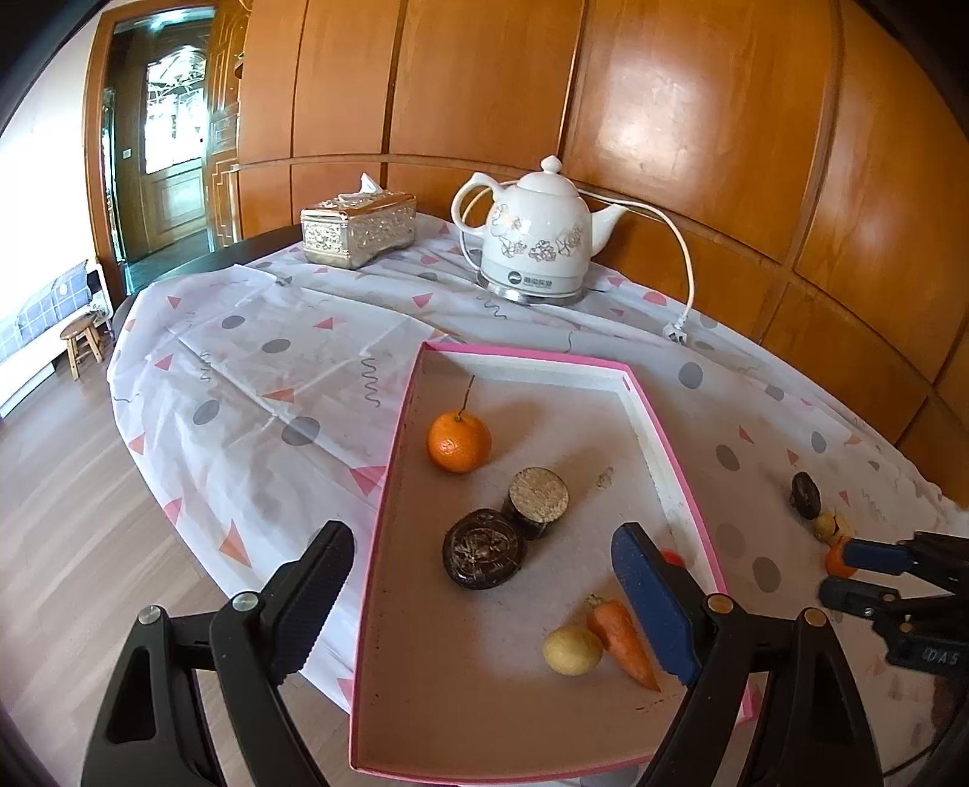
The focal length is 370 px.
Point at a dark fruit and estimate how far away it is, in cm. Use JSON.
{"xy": [482, 550], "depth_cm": 17.9}
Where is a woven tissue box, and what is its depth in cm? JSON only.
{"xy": [351, 227], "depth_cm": 46.7}
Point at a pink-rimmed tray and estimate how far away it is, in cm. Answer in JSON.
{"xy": [459, 698], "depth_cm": 14.0}
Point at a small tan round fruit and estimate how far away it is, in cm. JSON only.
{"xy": [570, 649], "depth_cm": 14.4}
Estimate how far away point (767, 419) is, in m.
0.356
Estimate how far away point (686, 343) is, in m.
0.460
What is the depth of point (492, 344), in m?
0.378
